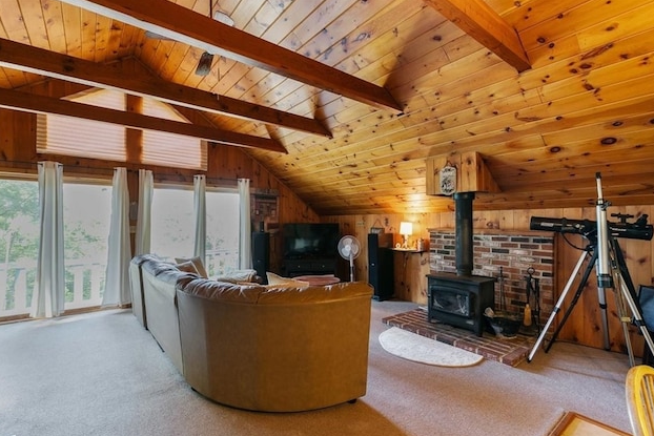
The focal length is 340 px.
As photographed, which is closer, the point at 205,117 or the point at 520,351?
the point at 520,351

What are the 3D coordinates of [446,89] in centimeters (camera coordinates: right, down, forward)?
(105, -113, 298)

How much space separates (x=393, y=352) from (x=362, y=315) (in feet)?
3.97

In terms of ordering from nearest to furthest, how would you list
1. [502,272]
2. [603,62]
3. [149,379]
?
[603,62], [149,379], [502,272]

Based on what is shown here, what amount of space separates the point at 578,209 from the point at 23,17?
5.70m

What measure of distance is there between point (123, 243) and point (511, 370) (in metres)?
5.08

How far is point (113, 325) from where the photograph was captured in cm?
415

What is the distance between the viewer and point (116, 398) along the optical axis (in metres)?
2.44

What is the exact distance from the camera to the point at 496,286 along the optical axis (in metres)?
4.13

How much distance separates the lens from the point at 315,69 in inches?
108

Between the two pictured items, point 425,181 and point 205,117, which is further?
point 205,117

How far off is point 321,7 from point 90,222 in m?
4.41

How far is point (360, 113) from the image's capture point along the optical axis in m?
3.80

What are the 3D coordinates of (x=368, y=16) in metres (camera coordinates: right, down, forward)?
(0.32, -1.54, 2.57)

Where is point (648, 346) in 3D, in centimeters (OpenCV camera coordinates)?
(242, 97, 255)

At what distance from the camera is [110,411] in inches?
89.7

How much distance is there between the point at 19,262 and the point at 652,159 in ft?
23.0

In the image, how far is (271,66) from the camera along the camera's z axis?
2.47 meters

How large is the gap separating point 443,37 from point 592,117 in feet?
4.31

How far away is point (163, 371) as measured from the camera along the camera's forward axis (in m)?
2.88

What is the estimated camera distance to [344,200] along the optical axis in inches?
237

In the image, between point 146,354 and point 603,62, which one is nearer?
point 603,62

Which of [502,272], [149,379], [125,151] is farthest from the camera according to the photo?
[125,151]
